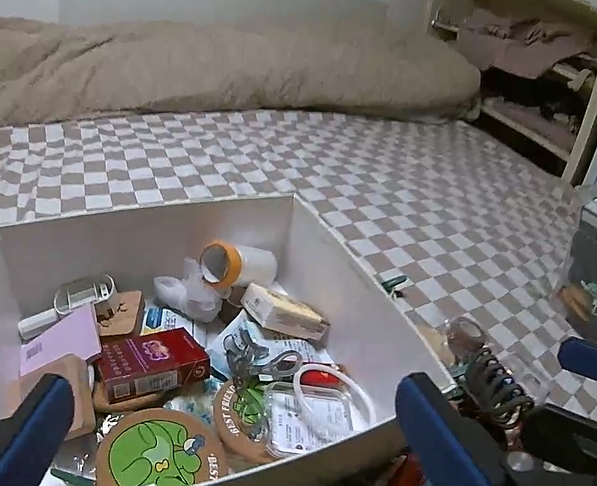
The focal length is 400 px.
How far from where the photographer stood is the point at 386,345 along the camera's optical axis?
316 mm

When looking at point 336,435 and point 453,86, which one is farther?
point 453,86

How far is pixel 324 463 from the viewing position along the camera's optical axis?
211 millimetres

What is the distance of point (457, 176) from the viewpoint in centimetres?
92.4

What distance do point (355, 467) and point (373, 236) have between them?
0.41m

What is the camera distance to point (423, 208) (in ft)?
2.42

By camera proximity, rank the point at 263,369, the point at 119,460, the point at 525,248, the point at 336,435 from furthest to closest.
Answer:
the point at 525,248 → the point at 263,369 → the point at 336,435 → the point at 119,460

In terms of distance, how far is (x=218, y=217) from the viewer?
1.281 feet

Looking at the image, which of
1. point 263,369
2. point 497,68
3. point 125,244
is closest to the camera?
point 263,369

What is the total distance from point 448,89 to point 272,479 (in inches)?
51.79

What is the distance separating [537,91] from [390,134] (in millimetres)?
757

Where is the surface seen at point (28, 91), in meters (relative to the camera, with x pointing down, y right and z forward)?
(-0.365, -0.603, 0.711)

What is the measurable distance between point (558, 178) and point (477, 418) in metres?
1.08

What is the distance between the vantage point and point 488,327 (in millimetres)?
490

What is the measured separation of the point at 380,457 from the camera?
270 millimetres

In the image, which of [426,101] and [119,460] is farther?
[426,101]

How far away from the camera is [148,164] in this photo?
661mm

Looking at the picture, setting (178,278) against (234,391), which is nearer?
(234,391)

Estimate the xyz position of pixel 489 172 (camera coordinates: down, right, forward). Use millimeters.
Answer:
(-200, 544, 1019)

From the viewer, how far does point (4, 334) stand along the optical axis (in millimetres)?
260

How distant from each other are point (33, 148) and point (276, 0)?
936mm

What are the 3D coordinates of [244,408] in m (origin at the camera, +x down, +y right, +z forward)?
(0.130, -0.040, 0.292)

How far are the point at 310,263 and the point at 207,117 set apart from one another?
0.65m
